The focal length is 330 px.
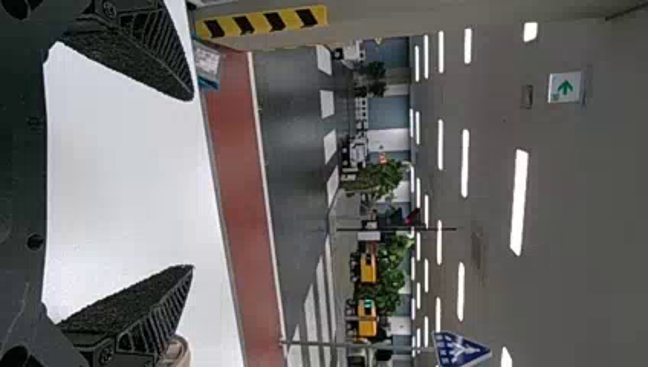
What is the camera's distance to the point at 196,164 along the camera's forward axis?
45.1cm

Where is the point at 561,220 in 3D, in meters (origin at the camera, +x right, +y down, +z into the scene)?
(2.169, 0.355, 2.996)

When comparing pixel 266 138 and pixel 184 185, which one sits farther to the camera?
pixel 266 138

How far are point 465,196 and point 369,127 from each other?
191.05 inches

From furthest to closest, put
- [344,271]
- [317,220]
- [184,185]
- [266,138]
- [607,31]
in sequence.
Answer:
[344,271] > [317,220] > [266,138] > [607,31] > [184,185]

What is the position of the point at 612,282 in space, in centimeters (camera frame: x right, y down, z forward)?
(208.4, 72.5, 237.3)

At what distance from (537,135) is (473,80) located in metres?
2.50

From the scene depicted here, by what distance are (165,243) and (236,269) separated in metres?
2.41

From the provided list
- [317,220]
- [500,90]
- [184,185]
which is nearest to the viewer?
[184,185]

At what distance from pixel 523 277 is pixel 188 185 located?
4368mm

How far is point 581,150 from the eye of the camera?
8.718ft

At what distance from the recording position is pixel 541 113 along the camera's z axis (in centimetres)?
327.8

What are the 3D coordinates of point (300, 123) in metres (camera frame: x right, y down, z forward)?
(-0.345, -0.852, 4.790)

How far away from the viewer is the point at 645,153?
6.681 feet

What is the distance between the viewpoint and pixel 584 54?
2.58 metres

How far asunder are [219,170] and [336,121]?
20.846 ft

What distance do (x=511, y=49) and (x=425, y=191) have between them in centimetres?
577.9

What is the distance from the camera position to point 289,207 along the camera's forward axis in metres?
4.13

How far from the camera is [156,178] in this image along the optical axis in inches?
14.61

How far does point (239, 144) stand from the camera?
275.1 cm

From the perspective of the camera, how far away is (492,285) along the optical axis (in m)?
4.90

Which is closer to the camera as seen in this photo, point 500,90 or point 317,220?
point 500,90
